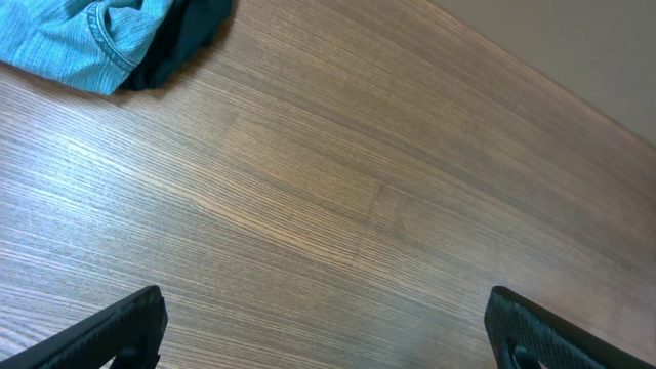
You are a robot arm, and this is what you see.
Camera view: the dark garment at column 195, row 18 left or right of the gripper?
left
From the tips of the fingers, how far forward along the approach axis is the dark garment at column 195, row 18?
around 27.2 centimetres
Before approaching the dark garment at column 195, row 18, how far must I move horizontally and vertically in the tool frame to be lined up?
12.4 centimetres to the left / 7.6 centimetres up
